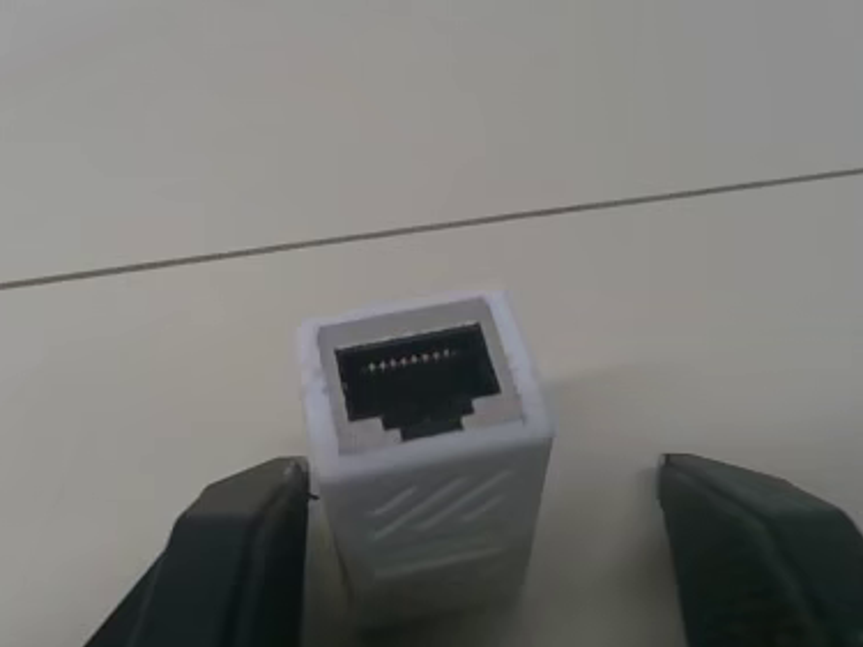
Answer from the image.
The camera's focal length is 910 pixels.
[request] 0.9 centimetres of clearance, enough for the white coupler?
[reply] no
